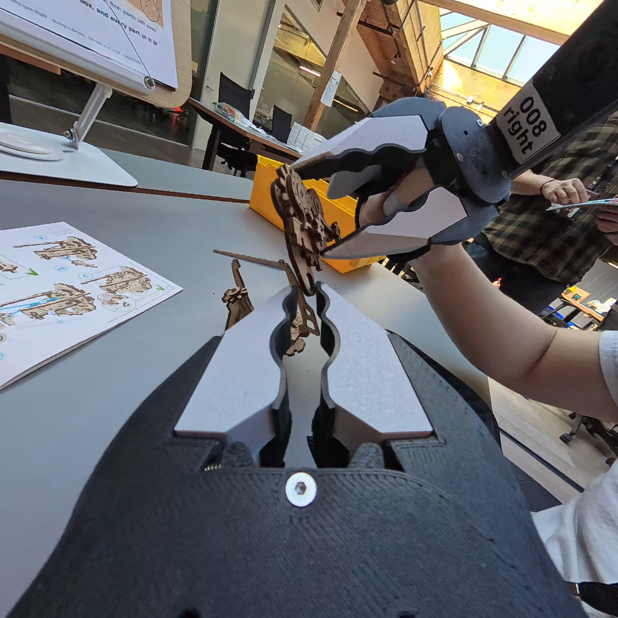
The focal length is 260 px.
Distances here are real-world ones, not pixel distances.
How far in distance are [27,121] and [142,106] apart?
2.65 meters

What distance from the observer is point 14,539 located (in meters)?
0.10

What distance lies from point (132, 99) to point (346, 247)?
6.09m

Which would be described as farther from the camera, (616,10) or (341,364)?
(616,10)

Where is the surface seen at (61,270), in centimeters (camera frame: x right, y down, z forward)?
(-20.8, -3.2, 21.8)

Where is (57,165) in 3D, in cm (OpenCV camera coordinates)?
(-33.2, -18.9, 34.3)

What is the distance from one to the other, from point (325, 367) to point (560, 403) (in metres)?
0.40

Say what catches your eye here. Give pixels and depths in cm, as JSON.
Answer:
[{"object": "plaid shirt", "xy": [551, 217], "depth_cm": 98.7}, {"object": "instruction sheet", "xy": [67, 284], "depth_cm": 20.9}, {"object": "long thin stick", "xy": [247, 258], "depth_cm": 37.5}, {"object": "white sign stand", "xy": [67, 163], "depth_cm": 35.7}]

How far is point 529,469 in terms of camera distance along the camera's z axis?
1452mm

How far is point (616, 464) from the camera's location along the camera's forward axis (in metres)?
0.25

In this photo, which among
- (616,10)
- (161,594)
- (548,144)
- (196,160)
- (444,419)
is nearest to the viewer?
(161,594)

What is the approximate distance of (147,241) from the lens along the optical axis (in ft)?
1.00

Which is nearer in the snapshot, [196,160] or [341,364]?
[341,364]

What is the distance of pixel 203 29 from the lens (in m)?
3.64

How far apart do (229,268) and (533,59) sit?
746.6 centimetres

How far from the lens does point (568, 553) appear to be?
216 millimetres

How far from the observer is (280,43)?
178.48 inches

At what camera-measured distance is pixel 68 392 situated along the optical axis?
15.2 centimetres
